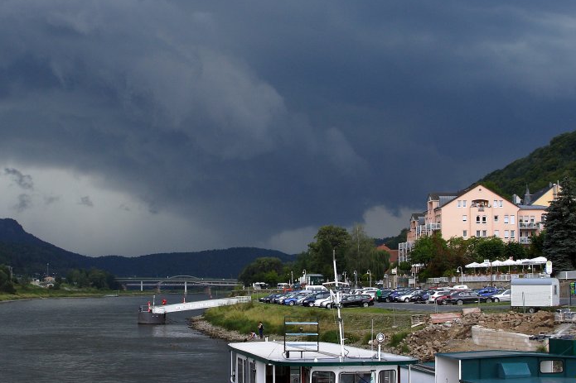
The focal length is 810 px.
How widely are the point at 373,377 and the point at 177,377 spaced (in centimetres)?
2438

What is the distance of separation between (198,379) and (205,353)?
52.8 feet

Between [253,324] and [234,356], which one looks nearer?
[234,356]

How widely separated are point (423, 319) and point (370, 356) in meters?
29.9

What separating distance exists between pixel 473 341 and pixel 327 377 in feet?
71.5

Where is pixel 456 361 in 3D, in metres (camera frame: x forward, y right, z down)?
(25.13, 5.24, 5.29)

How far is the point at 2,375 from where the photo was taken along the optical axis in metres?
45.3

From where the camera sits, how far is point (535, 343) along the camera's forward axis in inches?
1511

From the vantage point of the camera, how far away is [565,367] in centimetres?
2361

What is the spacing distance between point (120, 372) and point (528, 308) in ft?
88.3

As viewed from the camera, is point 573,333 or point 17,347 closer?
point 573,333

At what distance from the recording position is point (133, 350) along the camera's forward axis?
6305cm

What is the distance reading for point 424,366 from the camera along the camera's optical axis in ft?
96.4

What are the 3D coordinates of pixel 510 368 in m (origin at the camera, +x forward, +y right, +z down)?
(23.77, 6.56, 5.22)

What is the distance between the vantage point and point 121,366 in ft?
168

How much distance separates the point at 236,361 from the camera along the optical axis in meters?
30.7

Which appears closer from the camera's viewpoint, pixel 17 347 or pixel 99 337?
pixel 17 347

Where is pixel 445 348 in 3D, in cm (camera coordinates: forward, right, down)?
(4407, 859, 860)

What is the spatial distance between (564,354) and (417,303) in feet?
173

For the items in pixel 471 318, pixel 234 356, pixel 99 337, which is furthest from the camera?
pixel 99 337

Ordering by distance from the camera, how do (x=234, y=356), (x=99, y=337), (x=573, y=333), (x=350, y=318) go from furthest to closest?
(x=99, y=337)
(x=350, y=318)
(x=573, y=333)
(x=234, y=356)

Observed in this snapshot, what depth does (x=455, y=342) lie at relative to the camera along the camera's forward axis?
44583 millimetres

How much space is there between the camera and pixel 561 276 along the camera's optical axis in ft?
244
